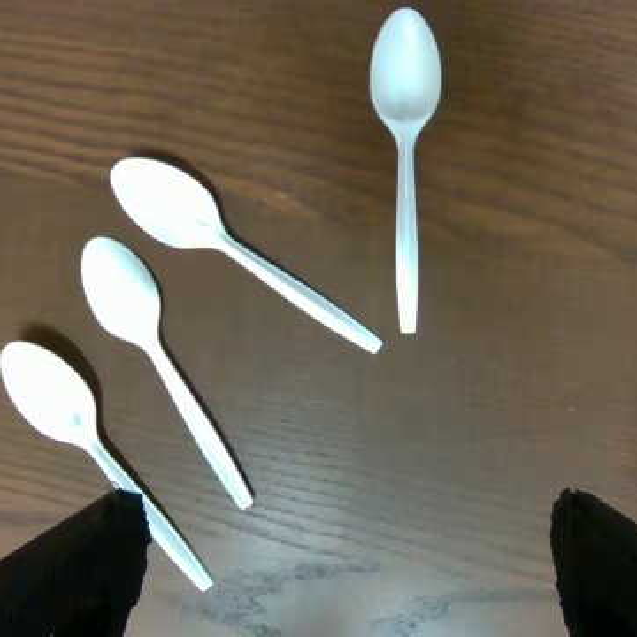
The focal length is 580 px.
Question: What's the remaining forward stroke to the white spoon at <406, 55> in centimetres? Number only.
Answer: 25.7

Question: How should I move, left or right, to get my gripper in line with the white spoon at <406, 55>?
Answer: right

